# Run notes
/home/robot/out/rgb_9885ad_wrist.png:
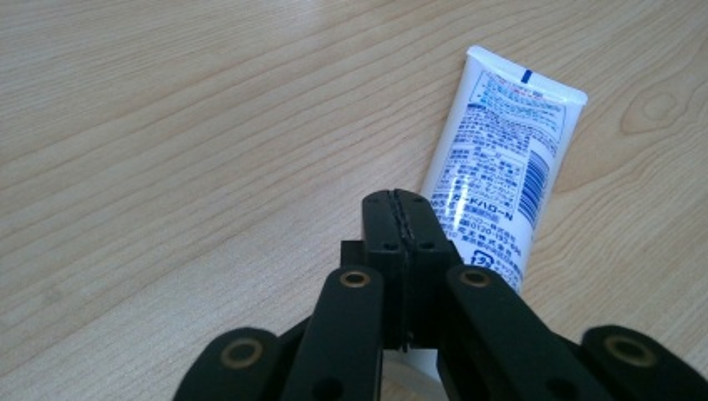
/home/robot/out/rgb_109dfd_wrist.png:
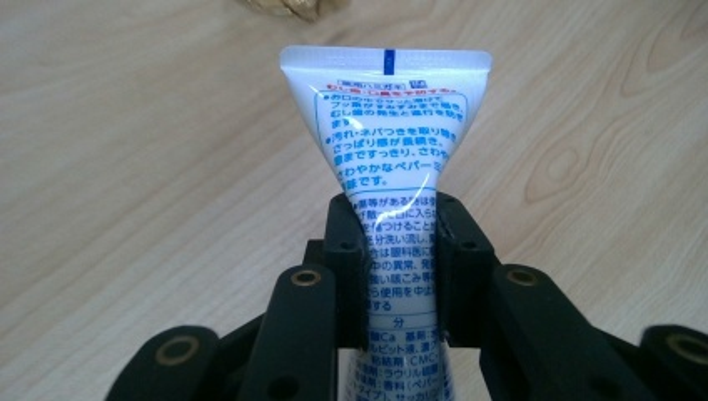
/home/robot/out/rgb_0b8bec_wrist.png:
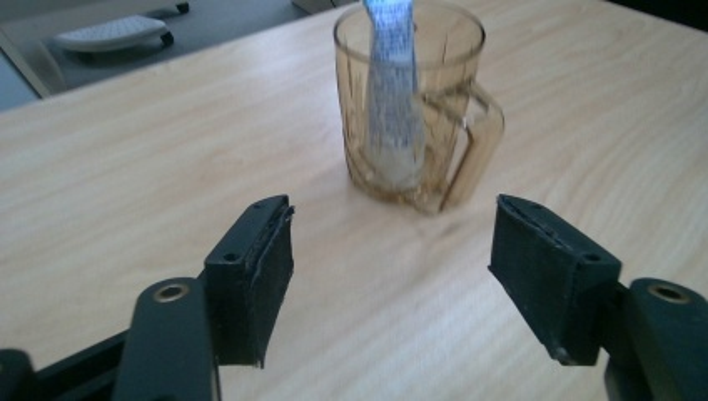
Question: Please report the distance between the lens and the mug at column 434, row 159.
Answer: roughly 21.2 centimeters

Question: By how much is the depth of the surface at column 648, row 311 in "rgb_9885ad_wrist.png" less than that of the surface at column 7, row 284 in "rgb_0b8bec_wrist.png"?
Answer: 6.8 centimeters

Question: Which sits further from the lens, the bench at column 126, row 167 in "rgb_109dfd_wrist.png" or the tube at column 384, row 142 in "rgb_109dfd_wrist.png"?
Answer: the bench

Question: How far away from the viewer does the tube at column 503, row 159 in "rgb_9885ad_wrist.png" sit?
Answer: roughly 13.6 centimeters

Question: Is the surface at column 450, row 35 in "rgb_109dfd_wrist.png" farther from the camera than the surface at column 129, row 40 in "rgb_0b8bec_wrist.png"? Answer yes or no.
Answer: no

